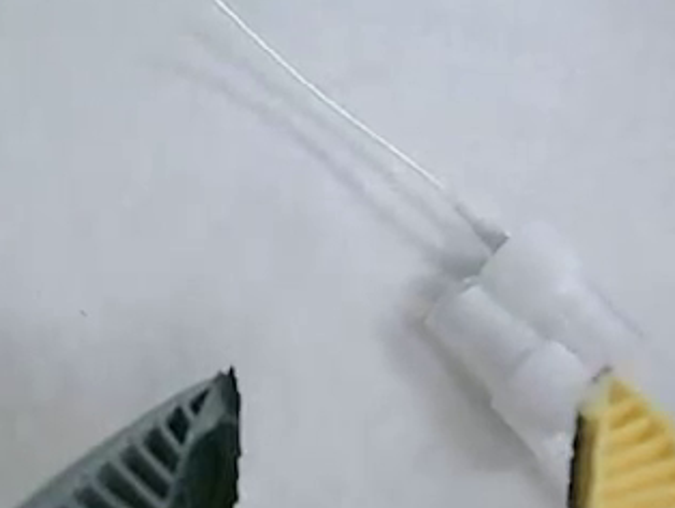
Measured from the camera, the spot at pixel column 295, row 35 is 12.0 in away.
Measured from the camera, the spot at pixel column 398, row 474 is 8.8 in away.
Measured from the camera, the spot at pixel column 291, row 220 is 10.2 in away.
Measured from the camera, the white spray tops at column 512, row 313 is 9.6 in away.
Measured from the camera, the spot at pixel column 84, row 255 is 9.4 in away.
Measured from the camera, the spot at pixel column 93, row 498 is 3.8 in away.
